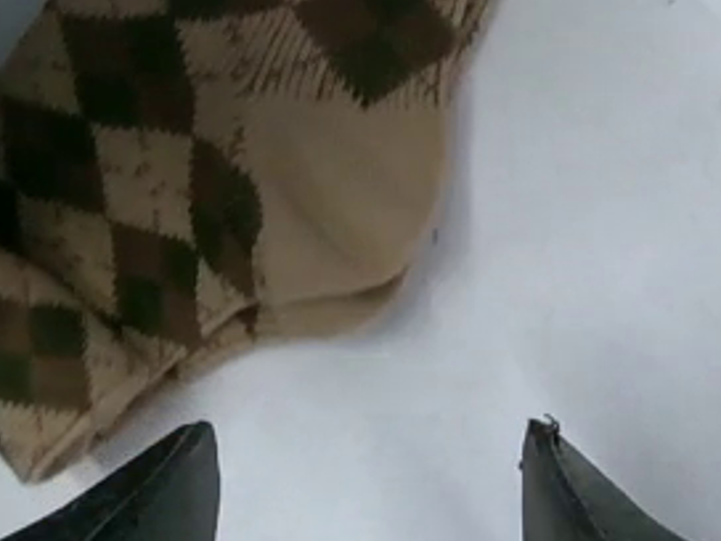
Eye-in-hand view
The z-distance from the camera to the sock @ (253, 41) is 22.6 cm.
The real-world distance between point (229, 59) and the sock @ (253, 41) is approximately 0.7 cm.
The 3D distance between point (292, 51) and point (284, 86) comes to 0.7 cm.
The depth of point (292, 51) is 22.4 cm.
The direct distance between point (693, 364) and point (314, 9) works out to 11.0 cm.
